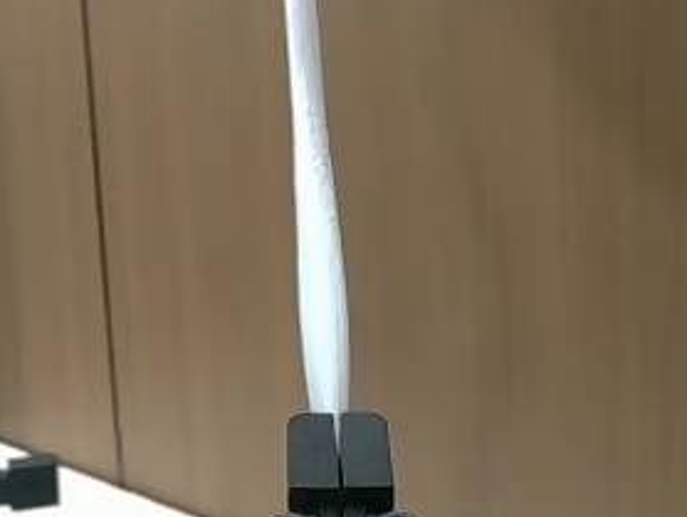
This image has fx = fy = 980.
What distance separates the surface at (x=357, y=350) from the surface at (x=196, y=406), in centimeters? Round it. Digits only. 15
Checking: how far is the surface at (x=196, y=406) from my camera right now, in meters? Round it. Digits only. 0.59
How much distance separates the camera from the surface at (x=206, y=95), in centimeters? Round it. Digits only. 53
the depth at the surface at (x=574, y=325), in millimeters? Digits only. 404
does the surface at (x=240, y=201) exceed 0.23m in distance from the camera yes
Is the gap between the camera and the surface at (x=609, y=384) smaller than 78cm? yes
